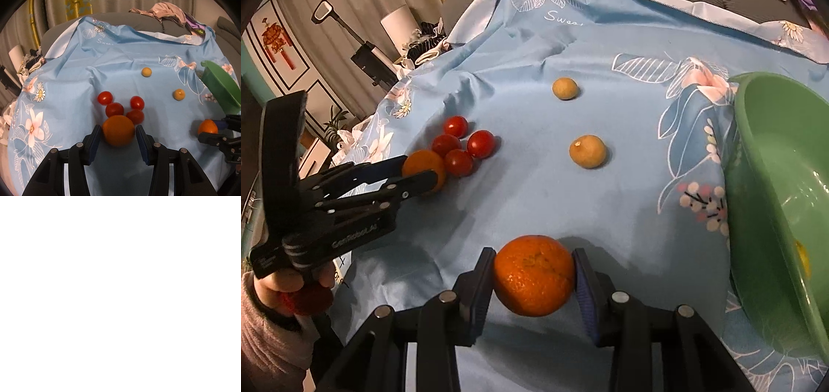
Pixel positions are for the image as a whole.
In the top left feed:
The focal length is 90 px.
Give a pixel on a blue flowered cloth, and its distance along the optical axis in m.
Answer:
(72, 78), 0.198 m

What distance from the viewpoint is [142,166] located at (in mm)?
108

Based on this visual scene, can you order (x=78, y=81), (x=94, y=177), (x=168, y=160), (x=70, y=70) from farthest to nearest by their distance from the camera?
(x=70, y=70) → (x=78, y=81) → (x=94, y=177) → (x=168, y=160)

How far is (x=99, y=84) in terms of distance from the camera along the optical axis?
0.678 feet

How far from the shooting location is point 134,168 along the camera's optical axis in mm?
107

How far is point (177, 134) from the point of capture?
0.135 metres

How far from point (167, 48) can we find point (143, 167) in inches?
19.87

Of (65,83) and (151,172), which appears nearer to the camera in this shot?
(151,172)

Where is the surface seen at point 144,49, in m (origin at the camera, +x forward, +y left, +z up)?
(0.348, -0.108, 0.238)

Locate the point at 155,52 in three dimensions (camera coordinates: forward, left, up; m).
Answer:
(0.327, -0.150, 0.213)

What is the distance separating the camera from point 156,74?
235 mm

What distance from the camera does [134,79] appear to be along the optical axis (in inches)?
8.79

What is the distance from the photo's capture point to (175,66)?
247 millimetres

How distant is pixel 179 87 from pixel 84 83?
231 mm

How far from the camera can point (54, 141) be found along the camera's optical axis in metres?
0.129

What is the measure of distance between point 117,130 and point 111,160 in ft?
0.167

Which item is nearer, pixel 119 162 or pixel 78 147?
pixel 78 147

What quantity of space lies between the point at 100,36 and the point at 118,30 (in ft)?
0.313
